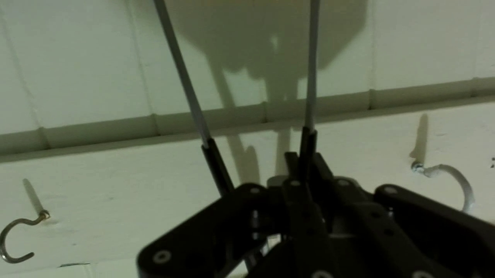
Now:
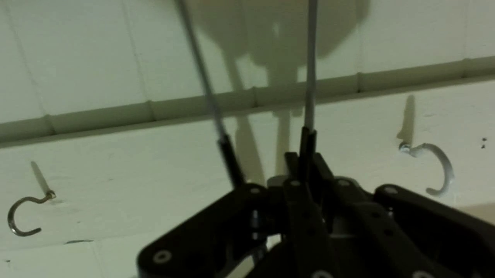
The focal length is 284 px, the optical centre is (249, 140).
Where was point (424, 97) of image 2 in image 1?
[436, 116]
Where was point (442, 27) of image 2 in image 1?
[454, 47]
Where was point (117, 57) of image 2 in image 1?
[121, 69]
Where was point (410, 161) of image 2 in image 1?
[424, 181]
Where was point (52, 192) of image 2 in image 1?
[46, 212]
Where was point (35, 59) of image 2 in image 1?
[30, 69]
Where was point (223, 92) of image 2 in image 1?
[232, 107]
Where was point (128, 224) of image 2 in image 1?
[128, 245]
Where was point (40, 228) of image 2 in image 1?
[32, 253]
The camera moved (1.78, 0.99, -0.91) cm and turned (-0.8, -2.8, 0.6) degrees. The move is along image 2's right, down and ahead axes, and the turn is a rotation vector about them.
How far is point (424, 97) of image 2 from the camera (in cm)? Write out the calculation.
Match in image 1: (436, 116)
Lens distortion: small
Corrected for the turn = (436, 116) rotated by (0.8, 2.8, -0.6) degrees = (457, 109)
Shift in x = 457 - 424 = 33 px
Pixels from centre = 457 - 249 = 208 px
Depth = (focal length × move right - pixels from centre × move ahead) / shift = (284 × 1.78 - 208 × (-0.91)) / 33 = (505.52 - (-189.28)) / 33 = 694.8 / 33 = 21.1 cm
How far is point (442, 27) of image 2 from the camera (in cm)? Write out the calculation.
Match in image 1: (454, 47)
Lens distortion: small
Corrected for the turn = (454, 47) rotated by (0.8, 2.8, -0.6) degrees = (476, 37)
Shift in x = 476 - 442 = 34 px
Pixels from centre = 476 - 249 = 227 px
Depth = (focal length × move right - pixels from centre × move ahead) / shift = (284 × 1.78 - 227 × (-0.91)) / 34 = (505.52 - (-206.57)) / 34 = 712.09 / 34 = 20.9 cm
